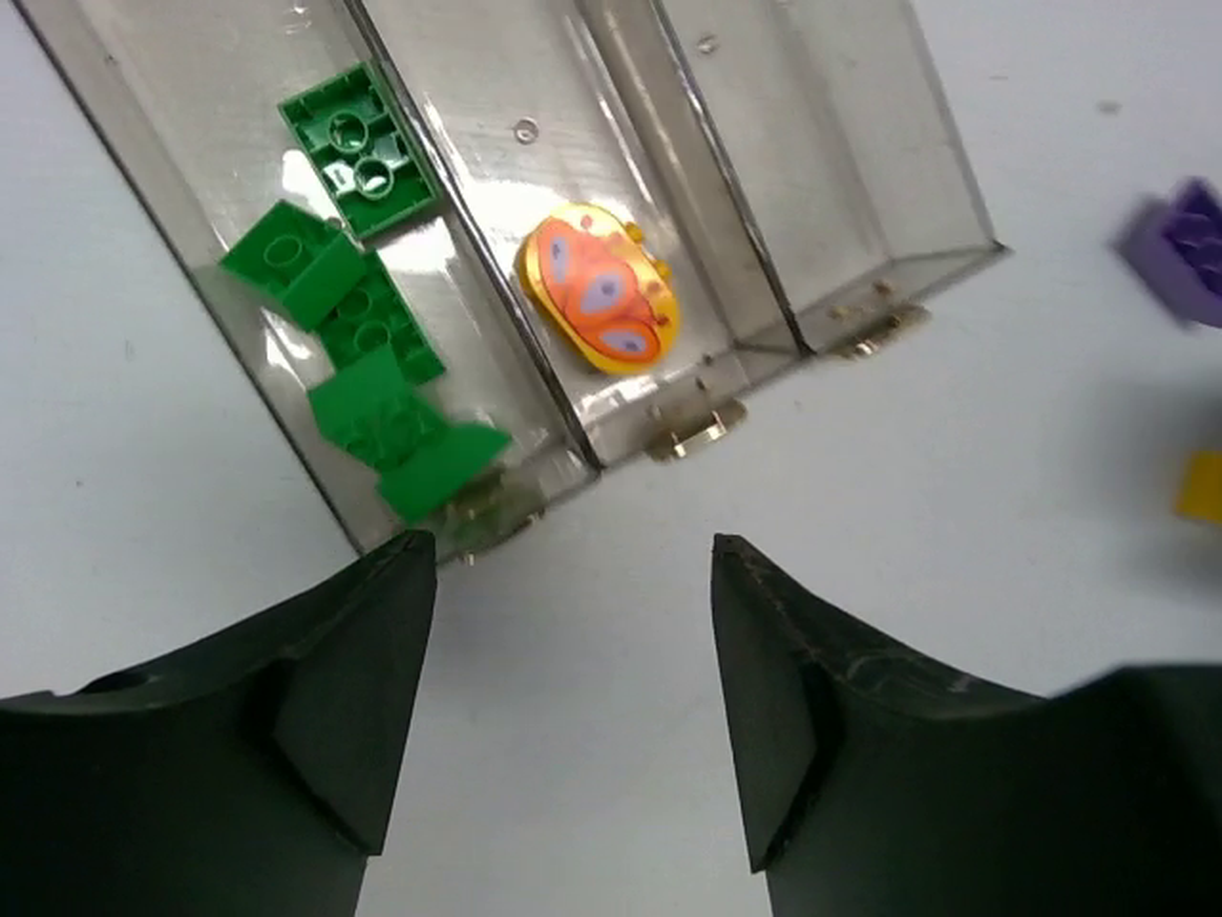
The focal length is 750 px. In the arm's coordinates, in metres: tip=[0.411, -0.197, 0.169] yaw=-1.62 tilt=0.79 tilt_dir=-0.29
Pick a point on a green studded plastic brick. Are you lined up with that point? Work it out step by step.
Green studded plastic brick: pixel (340, 123)
Where the gripper would land if lowered straight down: (505, 473)
Offset right in the image ≈ -0.053 m
Offset up in the image ≈ 0.118 m
Image right, in the arm's axes = (cos(yaw), sin(yaw)) = (cos(-1.62), sin(-1.62)) = (-0.049, -0.999)
Image up, in the arm's axes = (-sin(yaw), cos(yaw)) = (0.999, -0.049)
Move = offset right · image right + offset up · image up = -0.053 · (-0.049, -0.999) + 0.118 · (0.999, -0.049) = (0.120, 0.047) m
Goal = tip + move = (0.411, -0.197) + (0.120, 0.047) = (0.531, -0.150) m
Length of the move = √(0.120² + 0.047²) = 0.129 m
Lined up (within 0.02 m)? 0.129 ≥ 0.02, so no
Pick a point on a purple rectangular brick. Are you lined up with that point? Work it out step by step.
Purple rectangular brick: pixel (1173, 239)
Where the gripper would land if lowered straight down: (505, 473)
Offset right in the image ≈ 0.286 m
Offset up in the image ≈ 0.092 m
Image right, in the arm's axes = (cos(yaw), sin(yaw)) = (cos(-1.62), sin(-1.62)) = (-0.049, -0.999)
Image up, in the arm's axes = (-sin(yaw), cos(yaw)) = (0.999, -0.049)
Move = offset right · image right + offset up · image up = 0.286 · (-0.049, -0.999) + 0.092 · (0.999, -0.049) = (0.078, -0.290) m
Goal = tip + move = (0.411, -0.197) + (0.078, -0.290) = (0.489, -0.487) m
Length of the move = √(0.078² + (-0.290)²) = 0.300 m
Lined up (within 0.02 m)? 0.300 ≥ 0.02, so no
